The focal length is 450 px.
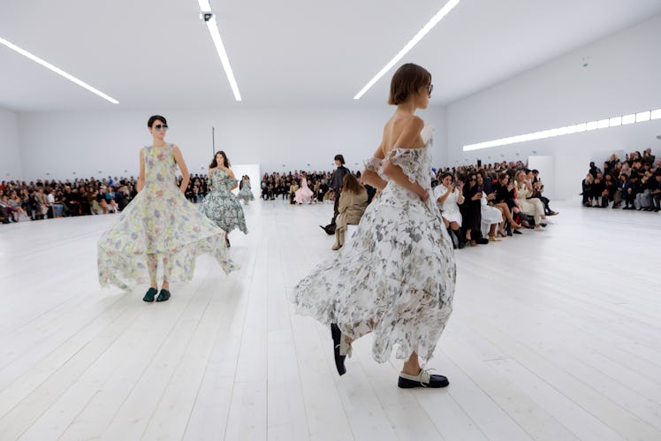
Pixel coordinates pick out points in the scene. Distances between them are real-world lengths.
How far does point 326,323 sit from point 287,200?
22.7 m

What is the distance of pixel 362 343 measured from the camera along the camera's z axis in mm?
2910

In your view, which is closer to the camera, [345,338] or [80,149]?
[345,338]

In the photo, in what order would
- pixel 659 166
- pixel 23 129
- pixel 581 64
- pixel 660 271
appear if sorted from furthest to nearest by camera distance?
1. pixel 23 129
2. pixel 581 64
3. pixel 659 166
4. pixel 660 271

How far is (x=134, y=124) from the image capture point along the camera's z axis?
85.6 feet

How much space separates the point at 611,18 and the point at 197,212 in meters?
13.9

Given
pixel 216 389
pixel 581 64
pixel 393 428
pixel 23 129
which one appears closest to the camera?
pixel 393 428

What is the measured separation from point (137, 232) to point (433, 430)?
3.10 m

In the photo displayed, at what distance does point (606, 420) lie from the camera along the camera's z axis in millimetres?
1880

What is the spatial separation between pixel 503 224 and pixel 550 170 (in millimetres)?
11639

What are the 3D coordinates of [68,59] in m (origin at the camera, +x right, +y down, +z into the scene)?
(-9.02, -5.54, 15.61)

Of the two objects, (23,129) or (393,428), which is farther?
(23,129)

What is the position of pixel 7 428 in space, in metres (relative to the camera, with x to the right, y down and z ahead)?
(-1.38, 0.89, 1.94)

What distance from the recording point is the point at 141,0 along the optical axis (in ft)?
35.4

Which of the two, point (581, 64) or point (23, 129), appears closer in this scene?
point (581, 64)

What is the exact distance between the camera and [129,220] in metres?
4.05

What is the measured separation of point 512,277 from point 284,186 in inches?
821

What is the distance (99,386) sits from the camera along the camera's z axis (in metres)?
2.33

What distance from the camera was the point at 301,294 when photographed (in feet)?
7.59

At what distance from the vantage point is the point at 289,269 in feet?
17.4

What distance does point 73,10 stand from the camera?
1130 centimetres

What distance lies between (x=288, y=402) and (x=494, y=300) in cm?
232

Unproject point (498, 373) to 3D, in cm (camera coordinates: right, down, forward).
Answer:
(88, 80, 238)
